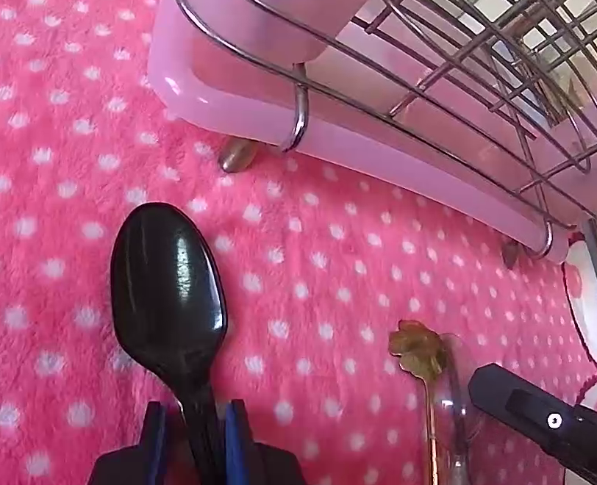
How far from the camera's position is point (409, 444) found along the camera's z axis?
16.5 centimetres

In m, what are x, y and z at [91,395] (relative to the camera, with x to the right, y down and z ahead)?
(-0.055, 0.041, 0.108)

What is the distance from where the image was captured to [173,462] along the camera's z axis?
0.113 metres

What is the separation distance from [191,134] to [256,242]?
0.164 feet

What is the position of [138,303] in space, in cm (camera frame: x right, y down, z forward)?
(-4.5, 1.7, 12.1)

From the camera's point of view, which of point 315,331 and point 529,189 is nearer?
point 315,331

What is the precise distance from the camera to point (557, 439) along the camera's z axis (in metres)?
0.139

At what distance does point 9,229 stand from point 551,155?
0.907 ft

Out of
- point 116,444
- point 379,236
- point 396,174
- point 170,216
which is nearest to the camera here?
point 116,444

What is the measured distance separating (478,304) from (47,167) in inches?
8.30

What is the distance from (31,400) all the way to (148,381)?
0.113 feet

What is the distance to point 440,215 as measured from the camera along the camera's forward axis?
0.239 m

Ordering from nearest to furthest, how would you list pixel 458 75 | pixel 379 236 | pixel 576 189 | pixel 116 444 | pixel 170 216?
pixel 116 444
pixel 170 216
pixel 379 236
pixel 576 189
pixel 458 75

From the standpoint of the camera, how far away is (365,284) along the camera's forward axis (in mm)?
186

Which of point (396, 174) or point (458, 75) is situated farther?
point (458, 75)

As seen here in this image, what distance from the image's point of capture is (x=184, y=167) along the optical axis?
16.1cm

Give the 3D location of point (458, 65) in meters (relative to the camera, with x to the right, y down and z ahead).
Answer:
(0.058, -0.062, 0.143)

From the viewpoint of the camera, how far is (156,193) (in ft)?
0.486

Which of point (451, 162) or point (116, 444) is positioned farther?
point (451, 162)

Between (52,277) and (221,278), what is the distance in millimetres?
55

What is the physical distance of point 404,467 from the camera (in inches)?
6.30

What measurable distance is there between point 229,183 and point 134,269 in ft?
0.189

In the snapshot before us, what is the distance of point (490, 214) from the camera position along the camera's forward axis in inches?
8.32
